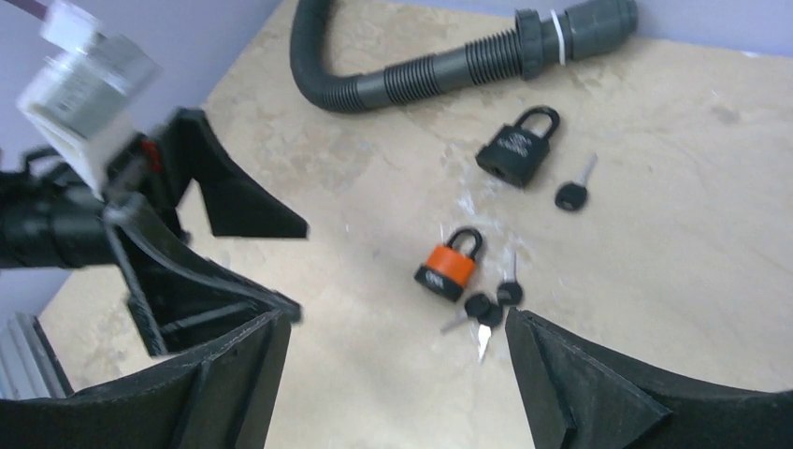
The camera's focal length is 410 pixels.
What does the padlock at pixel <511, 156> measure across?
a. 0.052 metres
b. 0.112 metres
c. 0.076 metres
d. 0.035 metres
a.

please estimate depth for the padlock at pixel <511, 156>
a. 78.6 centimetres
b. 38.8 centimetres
b.

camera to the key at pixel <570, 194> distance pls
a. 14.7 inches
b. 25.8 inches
a.

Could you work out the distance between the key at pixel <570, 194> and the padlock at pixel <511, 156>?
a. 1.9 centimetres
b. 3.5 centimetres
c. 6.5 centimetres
c.

